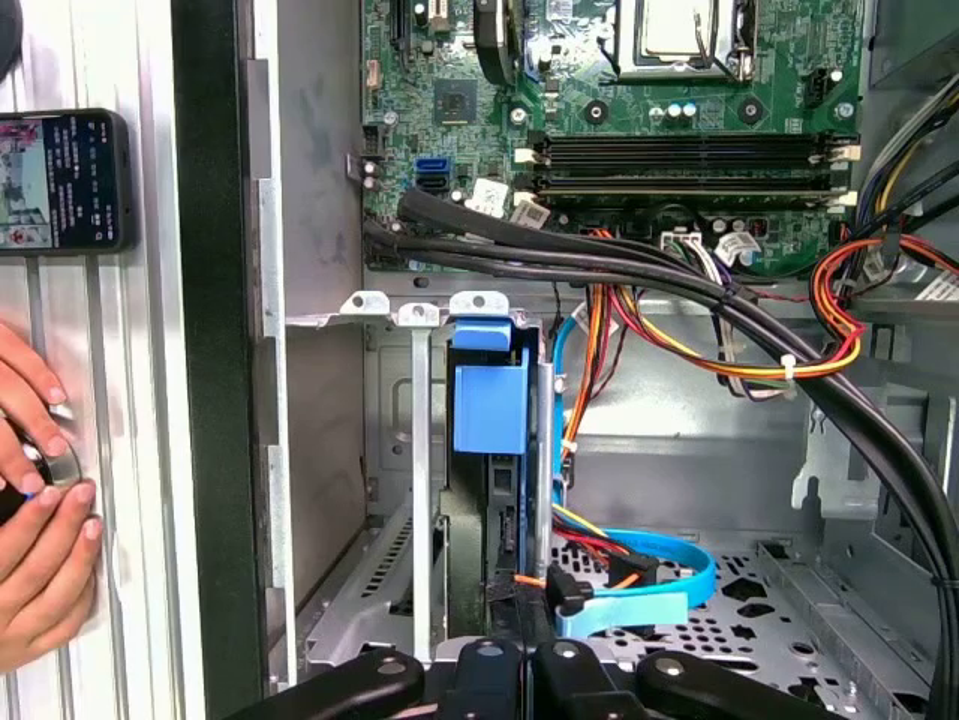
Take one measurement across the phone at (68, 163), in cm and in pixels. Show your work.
Physical span ≈ 7.9 cm
Opposite edges: (68, 110), (68, 252)
Apparent span = 252 - 110 = 142 px
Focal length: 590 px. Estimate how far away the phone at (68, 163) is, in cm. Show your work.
Distance from the camera = focal length · physical span / apparent span = 590 · 7.9 / 142 = 32.8 cm
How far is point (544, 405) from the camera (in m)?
0.185
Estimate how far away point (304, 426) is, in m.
0.248
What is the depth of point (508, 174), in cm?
30.2
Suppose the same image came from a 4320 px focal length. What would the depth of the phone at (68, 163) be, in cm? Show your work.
Distance from the camera = focal length · physical span / apparent span = 4320 · 7.9 / 142 = 240.3 cm
